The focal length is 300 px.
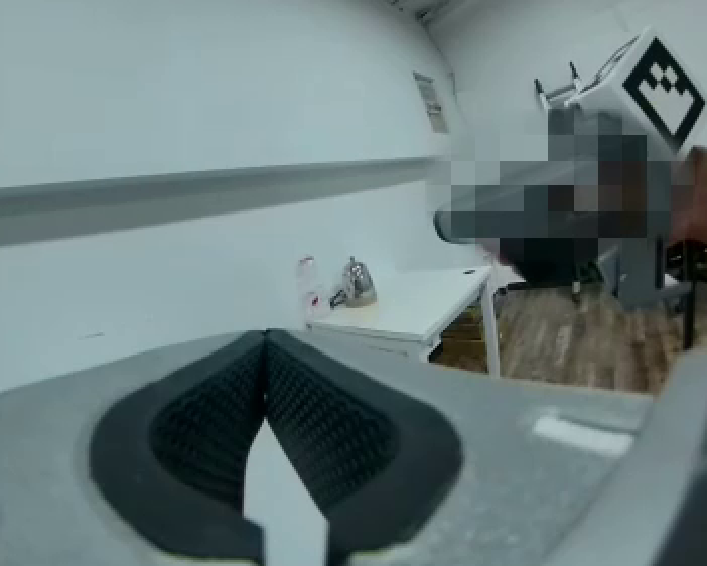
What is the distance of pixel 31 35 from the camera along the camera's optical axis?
1.292 ft

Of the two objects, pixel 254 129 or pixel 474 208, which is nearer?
pixel 474 208

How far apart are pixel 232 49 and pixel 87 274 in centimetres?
113.8

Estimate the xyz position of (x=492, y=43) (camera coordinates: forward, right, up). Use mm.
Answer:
(2692, 1721, 2460)

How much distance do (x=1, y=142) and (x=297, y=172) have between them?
126.6 cm

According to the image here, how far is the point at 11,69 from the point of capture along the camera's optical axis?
38.3 centimetres

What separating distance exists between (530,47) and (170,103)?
3558 mm

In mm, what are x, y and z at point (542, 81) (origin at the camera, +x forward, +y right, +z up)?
(2585, 2079, 1857)

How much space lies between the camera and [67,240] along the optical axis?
712 millimetres

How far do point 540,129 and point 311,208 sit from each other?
272.9 centimetres

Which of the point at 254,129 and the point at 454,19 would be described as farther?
the point at 454,19

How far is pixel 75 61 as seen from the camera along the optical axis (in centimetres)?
53.6

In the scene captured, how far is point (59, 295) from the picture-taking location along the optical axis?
710 millimetres

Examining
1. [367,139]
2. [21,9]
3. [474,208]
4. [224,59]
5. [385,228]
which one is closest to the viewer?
[474,208]

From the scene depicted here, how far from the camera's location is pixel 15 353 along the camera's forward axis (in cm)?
61.1

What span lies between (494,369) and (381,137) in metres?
1.566

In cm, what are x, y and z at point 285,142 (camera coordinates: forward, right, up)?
(122.7, -28.8, 62.1)

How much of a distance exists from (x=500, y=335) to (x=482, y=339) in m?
0.341

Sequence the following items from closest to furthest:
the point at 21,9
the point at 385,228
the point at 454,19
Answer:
the point at 21,9 < the point at 385,228 < the point at 454,19

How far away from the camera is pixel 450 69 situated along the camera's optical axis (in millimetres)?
3039

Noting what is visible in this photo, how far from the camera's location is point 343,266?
67.17 inches

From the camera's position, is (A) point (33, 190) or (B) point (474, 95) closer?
(A) point (33, 190)

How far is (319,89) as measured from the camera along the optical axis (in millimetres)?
1421
